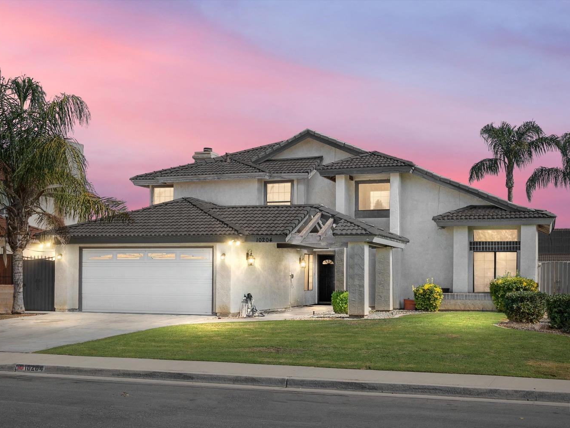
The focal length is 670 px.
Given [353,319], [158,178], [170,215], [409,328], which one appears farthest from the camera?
[158,178]

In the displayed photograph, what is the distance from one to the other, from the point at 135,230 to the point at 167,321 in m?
4.40

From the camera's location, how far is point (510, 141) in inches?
1707

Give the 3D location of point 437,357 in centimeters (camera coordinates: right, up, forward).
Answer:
(313, -294, 1374)

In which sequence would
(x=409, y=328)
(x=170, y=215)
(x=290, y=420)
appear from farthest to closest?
1. (x=170, y=215)
2. (x=409, y=328)
3. (x=290, y=420)

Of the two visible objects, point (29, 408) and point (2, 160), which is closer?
point (29, 408)

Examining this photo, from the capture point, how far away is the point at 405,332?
17.6 m

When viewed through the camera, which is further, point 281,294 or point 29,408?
point 281,294

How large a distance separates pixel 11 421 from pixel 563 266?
33.2m

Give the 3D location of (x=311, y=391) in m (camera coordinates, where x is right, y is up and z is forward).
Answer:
(0.45, -3.00, 11.29)

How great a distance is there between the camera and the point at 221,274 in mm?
24152

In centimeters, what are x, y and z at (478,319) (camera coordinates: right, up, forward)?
(611, -334, 2105)

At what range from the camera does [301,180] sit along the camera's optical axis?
3084cm

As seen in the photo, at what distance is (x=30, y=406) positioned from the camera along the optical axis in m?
9.84

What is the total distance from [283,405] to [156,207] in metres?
19.0

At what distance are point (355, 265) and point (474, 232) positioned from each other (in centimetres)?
699

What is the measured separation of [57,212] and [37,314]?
3900 mm

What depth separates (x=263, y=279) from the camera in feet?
87.5

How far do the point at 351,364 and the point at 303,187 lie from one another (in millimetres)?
18125

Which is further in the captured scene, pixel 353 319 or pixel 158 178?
pixel 158 178

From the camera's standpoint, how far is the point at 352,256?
76.7 ft

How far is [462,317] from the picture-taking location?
21847 millimetres

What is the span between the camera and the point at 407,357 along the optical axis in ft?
45.1
